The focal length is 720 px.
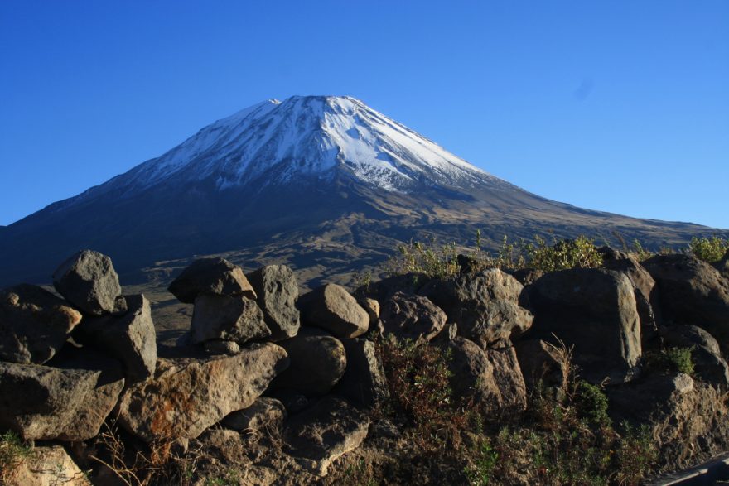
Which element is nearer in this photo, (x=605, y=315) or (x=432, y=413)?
(x=432, y=413)

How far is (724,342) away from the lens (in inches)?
295

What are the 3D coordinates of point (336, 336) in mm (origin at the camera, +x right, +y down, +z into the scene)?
(-216, 727, 5559)

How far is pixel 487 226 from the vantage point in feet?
236

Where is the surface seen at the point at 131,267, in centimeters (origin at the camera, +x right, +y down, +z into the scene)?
(-2307, 238, 7081)

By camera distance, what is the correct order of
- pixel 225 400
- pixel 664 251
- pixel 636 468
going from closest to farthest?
1. pixel 225 400
2. pixel 636 468
3. pixel 664 251

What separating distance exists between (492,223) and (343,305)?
69.2 metres

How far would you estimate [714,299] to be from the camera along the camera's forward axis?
7.52 m

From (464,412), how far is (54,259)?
270 ft

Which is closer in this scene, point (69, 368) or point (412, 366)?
point (69, 368)

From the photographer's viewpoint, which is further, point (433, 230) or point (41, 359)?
point (433, 230)

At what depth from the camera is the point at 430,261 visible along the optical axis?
7902 millimetres

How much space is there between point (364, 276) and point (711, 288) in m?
3.78

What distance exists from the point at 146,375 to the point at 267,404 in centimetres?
100

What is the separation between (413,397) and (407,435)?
0.33 m

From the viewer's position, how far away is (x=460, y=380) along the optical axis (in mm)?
5742

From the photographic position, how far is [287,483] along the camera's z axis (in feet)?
14.7

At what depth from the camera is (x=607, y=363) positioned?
6.50 metres

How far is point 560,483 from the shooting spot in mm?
5207

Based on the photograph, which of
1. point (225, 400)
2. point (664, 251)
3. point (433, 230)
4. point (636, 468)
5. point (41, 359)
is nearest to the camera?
point (41, 359)

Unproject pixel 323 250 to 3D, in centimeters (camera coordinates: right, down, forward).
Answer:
(-380, 69, 6625)

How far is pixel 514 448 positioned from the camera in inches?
213

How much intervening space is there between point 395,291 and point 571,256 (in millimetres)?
2386
